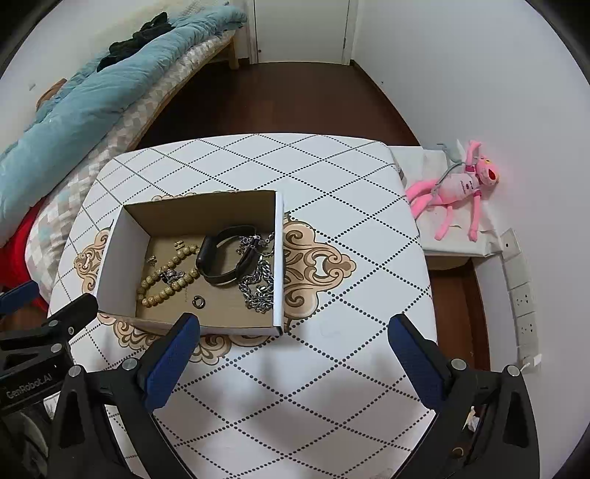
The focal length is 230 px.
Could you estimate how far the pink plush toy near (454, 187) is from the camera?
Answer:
Its depth is about 55.4 centimetres.
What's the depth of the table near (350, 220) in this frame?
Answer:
The depth is 26.8 centimetres.
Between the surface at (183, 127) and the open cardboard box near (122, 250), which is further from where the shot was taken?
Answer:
That would be the surface at (183, 127).
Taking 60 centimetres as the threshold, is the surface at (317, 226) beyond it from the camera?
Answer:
No.
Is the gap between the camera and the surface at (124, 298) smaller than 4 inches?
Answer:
No.
